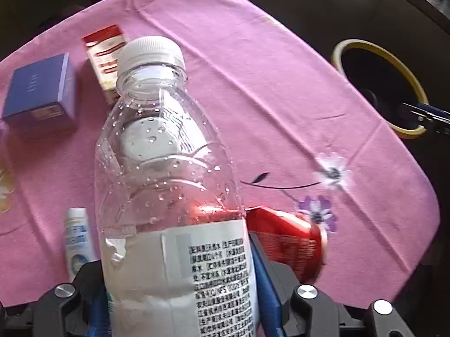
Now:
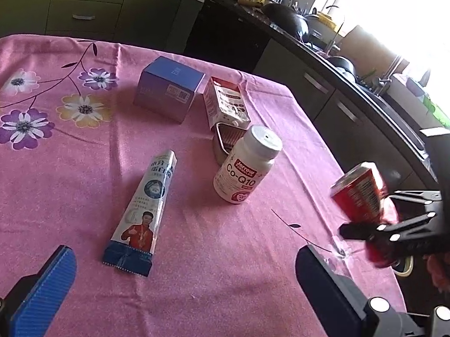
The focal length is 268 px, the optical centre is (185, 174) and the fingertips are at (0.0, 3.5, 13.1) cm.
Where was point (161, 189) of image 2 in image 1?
[82, 263]
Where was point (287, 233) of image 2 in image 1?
[253, 196]
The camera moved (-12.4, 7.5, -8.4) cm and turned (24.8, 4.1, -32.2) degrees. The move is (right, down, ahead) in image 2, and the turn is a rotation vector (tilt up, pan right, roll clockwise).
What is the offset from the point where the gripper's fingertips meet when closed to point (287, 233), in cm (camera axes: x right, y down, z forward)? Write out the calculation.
Match in image 1: (253, 196)
Lens distortion: small
Without the rotation = (253, 196) rotated by (-24.8, -4.1, 32.2) degrees = (182, 353)
Shift in y = 353 - 233 = 120 px
Pixels from centre = 353 - 174 = 179 px
Depth = (focal length * move down - pixels from centre * move ahead) / shift = (268 * 7.5 - 179 * (-8.4)) / 120 = (2010 - (-1503.6)) / 120 = 3513.6 / 120 = 29.3 cm
Right of the camera ≈ 12.0 cm
Down from the camera ≈ 6.9 cm
From the fingertips = (right, down, depth) - fingertips = (12.0, 6.9, 29.3) - (0.0, 3.5, 13.1) = (12.0, 3.4, 16.2) cm
Between the fingers? no
